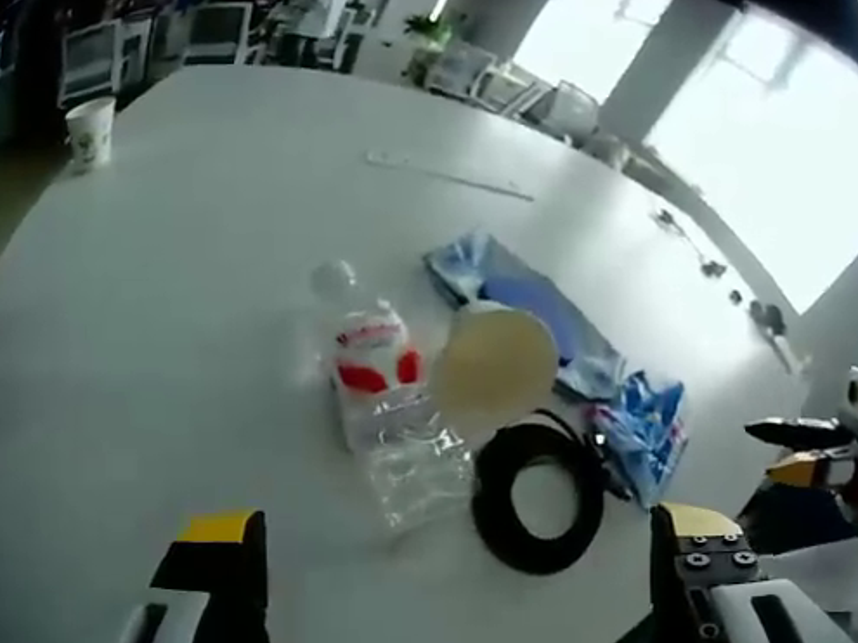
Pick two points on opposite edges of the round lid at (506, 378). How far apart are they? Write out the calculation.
Real span ≈ 6.7 cm
Edge pixels: (442, 349), (545, 396)
Apparent span = √((545 - 442)² + (396 - 349)²) = 113 px
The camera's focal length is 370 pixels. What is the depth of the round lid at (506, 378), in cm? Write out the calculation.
Distance from the camera = focal length × real span / apparent span = 370 × 6.7 / 113 = 21.9 cm
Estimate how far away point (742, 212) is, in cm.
165.4
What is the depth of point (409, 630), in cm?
15.8
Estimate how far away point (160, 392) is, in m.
0.175
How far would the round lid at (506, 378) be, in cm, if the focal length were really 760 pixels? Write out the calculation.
Distance from the camera = focal length × real span / apparent span = 760 × 6.7 / 113 = 45.1 cm
